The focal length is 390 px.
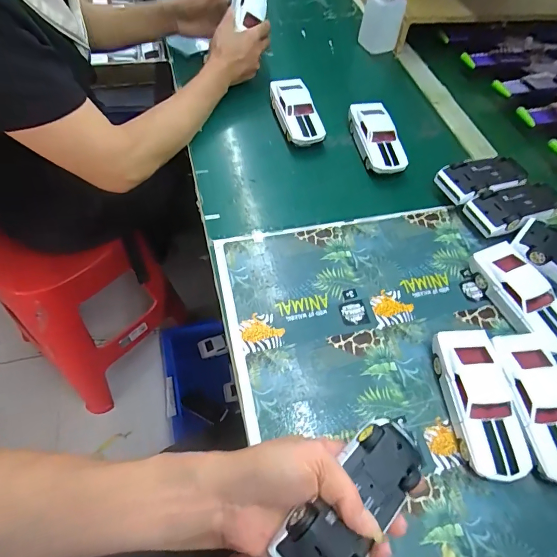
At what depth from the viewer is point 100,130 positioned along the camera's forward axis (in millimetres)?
441

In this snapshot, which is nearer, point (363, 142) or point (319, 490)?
point (319, 490)

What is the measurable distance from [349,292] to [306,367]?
100mm

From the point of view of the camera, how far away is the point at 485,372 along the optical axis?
35.6cm

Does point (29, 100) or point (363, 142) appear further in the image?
point (363, 142)

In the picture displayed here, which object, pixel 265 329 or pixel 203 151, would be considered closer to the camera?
pixel 265 329

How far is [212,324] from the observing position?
112.9 cm

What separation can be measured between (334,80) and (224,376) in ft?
2.59

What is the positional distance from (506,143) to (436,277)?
38.1 cm

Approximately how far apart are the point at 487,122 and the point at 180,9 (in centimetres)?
54.1

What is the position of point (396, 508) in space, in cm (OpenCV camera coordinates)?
(8.5, 16.5, 28.2)

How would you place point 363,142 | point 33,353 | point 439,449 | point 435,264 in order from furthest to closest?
1. point 33,353
2. point 363,142
3. point 435,264
4. point 439,449

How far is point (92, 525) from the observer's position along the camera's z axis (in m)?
0.27

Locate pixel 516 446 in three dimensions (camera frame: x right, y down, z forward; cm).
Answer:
(20.3, 14.3, 33.4)

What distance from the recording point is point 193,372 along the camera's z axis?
1.11 metres

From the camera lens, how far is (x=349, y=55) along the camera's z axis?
2.348ft

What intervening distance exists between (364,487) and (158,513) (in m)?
0.14

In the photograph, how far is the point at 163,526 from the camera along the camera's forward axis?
267 mm

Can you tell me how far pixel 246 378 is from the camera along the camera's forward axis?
37.4 cm

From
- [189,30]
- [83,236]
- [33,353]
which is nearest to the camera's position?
[189,30]

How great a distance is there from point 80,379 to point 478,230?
88.8cm

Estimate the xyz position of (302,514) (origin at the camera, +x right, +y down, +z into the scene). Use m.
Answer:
(0.016, 0.161, 0.268)

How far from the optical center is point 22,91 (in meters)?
0.40
